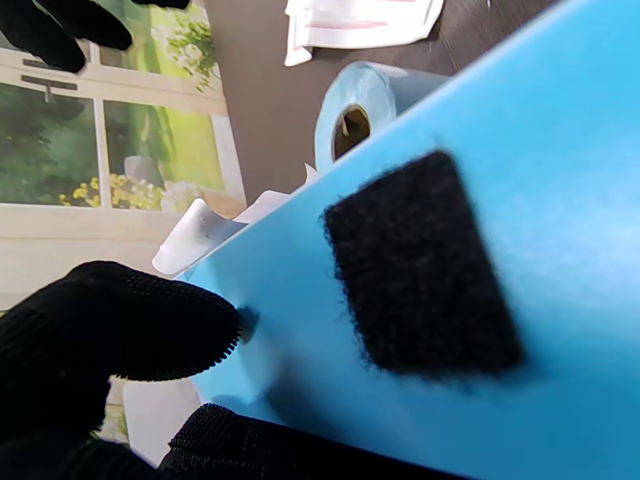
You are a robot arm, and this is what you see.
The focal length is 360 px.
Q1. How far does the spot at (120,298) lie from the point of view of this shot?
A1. Estimated at 6.4 cm.

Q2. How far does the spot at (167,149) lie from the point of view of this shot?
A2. Estimated at 55.2 cm.

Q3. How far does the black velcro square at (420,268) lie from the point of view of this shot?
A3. Estimated at 5.7 cm.

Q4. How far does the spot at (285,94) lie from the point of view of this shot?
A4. Estimated at 43.8 cm.

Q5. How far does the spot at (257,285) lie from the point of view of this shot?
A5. Estimated at 8.9 cm.

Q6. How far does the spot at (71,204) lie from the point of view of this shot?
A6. Estimated at 42.9 cm.

